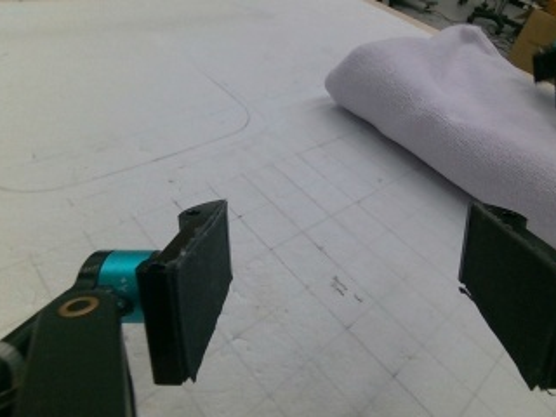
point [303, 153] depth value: 22.7 cm.
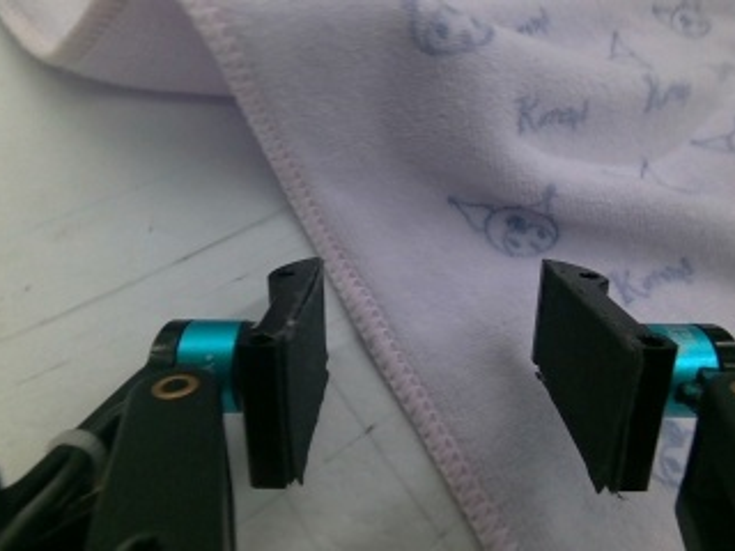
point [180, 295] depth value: 11.3 cm.
